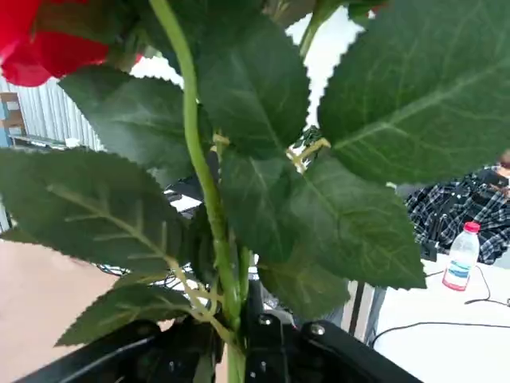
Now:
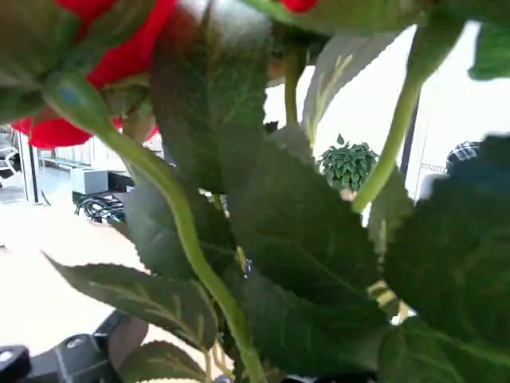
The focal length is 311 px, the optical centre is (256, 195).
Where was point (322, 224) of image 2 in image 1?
moved
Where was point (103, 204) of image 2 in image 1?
hidden
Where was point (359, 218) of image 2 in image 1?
moved
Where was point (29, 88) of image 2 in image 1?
out of view
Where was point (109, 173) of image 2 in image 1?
hidden
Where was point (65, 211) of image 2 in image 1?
hidden
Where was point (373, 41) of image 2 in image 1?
out of view
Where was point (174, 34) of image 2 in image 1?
out of view
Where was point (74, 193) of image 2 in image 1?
hidden
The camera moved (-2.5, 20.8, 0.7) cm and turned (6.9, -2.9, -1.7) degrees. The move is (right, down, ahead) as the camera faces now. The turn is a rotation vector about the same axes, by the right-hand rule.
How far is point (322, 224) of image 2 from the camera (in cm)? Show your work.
In image 1: it moved, so can't triangulate
Estimated depth ≈ 7.6 cm
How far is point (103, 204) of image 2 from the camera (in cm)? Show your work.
In image 1: hidden, so can't triangulate
Estimated depth ≈ 101.2 cm
